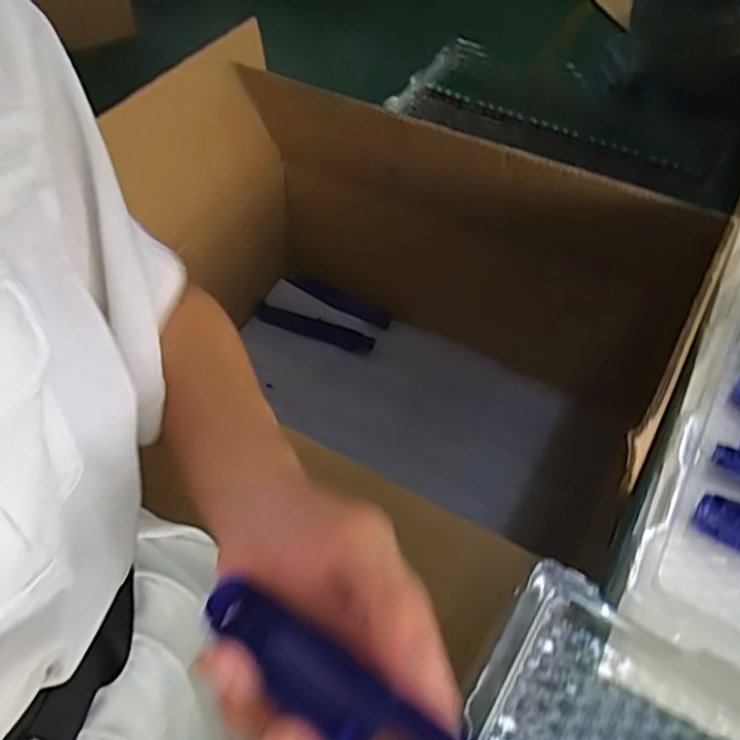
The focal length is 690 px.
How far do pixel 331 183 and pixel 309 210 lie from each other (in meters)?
0.07

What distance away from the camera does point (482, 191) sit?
0.74 meters

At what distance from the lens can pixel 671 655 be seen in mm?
380

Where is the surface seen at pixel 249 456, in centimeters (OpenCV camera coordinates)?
(-5.8, 4.2, 33.2)

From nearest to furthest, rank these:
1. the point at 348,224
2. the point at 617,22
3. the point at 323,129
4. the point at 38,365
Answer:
the point at 38,365
the point at 323,129
the point at 348,224
the point at 617,22

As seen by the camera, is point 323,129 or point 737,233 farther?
point 323,129

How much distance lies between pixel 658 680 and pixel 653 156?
976mm

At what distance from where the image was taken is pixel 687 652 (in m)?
0.37

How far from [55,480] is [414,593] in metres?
0.17

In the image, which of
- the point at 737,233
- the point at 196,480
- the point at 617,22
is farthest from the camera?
the point at 617,22

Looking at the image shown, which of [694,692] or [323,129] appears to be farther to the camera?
[323,129]

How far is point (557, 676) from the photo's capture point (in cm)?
37.7

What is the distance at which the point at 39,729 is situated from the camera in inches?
11.97

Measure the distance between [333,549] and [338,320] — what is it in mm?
721

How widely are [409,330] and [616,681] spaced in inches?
24.75

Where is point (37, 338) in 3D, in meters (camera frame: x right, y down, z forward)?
(-0.134, -0.013, 0.274)

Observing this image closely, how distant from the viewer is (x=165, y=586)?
415 millimetres

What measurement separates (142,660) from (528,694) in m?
0.20

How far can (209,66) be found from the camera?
76.9 cm

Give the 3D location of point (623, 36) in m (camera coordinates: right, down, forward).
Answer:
(0.612, -0.806, 1.692)

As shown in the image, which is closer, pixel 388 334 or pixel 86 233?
pixel 86 233

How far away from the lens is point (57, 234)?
29.6 cm

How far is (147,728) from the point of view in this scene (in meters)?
0.34
